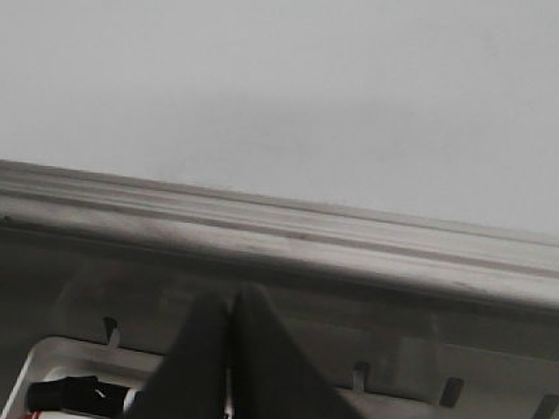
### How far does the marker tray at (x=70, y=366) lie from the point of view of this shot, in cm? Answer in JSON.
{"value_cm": 32.4}

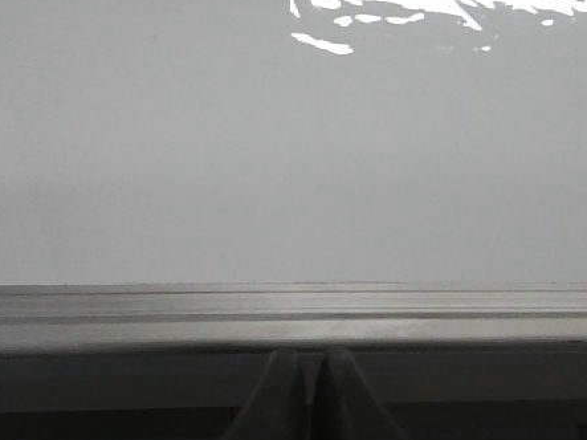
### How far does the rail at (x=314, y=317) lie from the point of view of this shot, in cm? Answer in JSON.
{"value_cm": 19.7}

